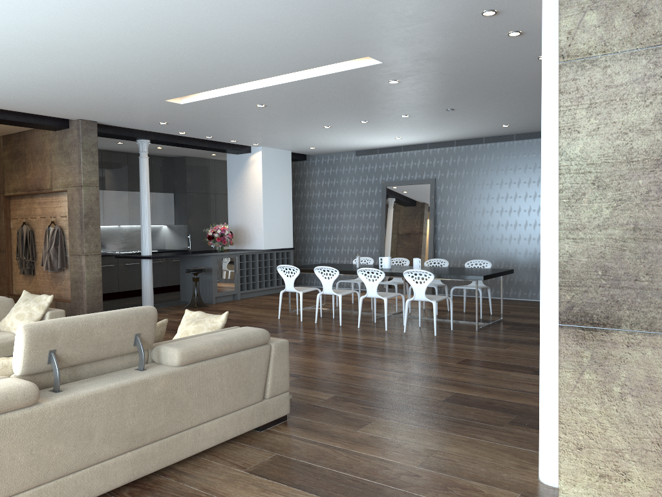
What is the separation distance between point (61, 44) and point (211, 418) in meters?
3.52

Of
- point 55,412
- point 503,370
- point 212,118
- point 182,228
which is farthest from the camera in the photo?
point 182,228

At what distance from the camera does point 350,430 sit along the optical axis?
3.91 m

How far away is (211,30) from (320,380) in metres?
3.14

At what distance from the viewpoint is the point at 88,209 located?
27.6 feet

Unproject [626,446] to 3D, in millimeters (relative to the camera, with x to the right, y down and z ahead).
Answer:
(1085, 725, 2103)

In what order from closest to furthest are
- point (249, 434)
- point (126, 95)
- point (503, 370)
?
point (249, 434) → point (503, 370) → point (126, 95)

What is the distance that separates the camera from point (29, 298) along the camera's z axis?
586 cm

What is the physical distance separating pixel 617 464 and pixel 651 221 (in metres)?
0.90

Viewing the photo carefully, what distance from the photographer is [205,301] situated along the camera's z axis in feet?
34.8

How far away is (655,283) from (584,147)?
0.55 metres

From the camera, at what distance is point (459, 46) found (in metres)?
5.17

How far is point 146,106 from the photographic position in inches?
296

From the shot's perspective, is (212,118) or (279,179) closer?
(212,118)

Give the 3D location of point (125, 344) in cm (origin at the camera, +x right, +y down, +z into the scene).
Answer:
(-116, 54, 325)

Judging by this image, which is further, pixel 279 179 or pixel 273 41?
pixel 279 179

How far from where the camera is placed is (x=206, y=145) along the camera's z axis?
10642 millimetres

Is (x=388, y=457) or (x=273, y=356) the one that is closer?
(x=388, y=457)

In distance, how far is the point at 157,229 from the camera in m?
13.1

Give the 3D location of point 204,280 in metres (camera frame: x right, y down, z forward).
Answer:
(-2.34, 0.59, 10.60)

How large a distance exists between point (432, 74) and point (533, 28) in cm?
153

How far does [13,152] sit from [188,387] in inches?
311

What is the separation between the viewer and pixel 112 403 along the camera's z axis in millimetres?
2960
